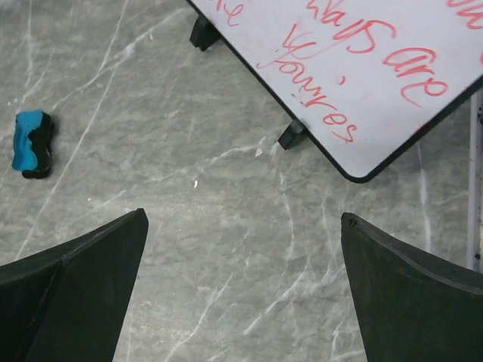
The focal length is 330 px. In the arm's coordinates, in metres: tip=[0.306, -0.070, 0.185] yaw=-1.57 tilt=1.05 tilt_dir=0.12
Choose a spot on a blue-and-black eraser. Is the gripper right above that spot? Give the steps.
Blue-and-black eraser: at (33, 122)
Where the gripper would land: (287, 229)
Offset right in the image ≈ -0.290 m
Offset up in the image ≈ 0.124 m
Image right, in the arm's axes = (cos(yaw), sin(yaw)) = (cos(-1.57), sin(-1.57)) = (0.001, -1.000)
Image up, in the arm's axes = (-sin(yaw), cos(yaw)) = (1.000, 0.001)
Move = offset right × image right + offset up × image up = -0.290 × (0.001, -1.000) + 0.124 × (1.000, 0.001) = (0.124, 0.290) m
Target = tip + move = (0.306, -0.070) + (0.124, 0.290) = (0.430, 0.220) m
Length of the move = √(0.124² + 0.290²) = 0.315 m
Lined up (within 0.02 m)? 0.315 ≥ 0.02, so no
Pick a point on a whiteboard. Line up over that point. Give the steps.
Whiteboard: at (367, 64)
Where the gripper would land: (287, 229)
Offset right in the image ≈ 0.072 m
Offset up in the image ≈ 0.117 m
Image right, in the arm's axes = (cos(yaw), sin(yaw)) = (cos(-1.57), sin(-1.57)) = (0.001, -1.000)
Image up, in the arm's axes = (-sin(yaw), cos(yaw)) = (1.000, 0.001)
Move = offset right × image right + offset up × image up = 0.072 × (0.001, -1.000) + 0.117 × (1.000, 0.001) = (0.117, -0.072) m
Target = tip + move = (0.306, -0.070) + (0.117, -0.072) = (0.423, -0.142) m
Length of the move = √(0.117² + (-0.072)²) = 0.137 m
Already lined up (within 0.02 m)? 0.137 ≥ 0.02, so no
